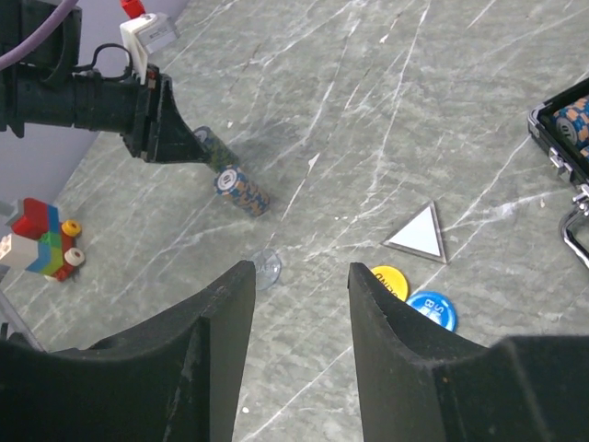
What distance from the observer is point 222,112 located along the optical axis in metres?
0.64

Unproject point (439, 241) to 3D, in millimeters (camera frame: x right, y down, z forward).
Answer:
(142, 20, 384)

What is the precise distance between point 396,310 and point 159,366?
5.5cm

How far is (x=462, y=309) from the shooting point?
0.35 metres

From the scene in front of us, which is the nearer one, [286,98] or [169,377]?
[169,377]

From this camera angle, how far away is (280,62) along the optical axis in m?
0.62

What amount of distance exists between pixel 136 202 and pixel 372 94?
0.40m

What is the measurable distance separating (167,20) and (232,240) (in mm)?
260

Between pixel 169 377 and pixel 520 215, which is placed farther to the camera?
pixel 520 215

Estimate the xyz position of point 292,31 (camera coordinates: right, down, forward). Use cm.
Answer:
(-0.3, -30.1, 63.3)

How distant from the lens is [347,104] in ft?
1.70

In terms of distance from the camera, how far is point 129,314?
1.844 ft

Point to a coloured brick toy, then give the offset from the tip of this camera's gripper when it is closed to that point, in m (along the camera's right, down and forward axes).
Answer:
[42, 241], offset (-0.397, 0.014, 0.495)

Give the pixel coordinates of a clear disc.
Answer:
(266, 267)

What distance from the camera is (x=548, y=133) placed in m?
0.34

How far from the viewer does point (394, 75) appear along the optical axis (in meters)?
0.50

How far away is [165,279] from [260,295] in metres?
0.16

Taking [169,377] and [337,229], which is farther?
[337,229]

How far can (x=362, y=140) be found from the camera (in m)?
0.48
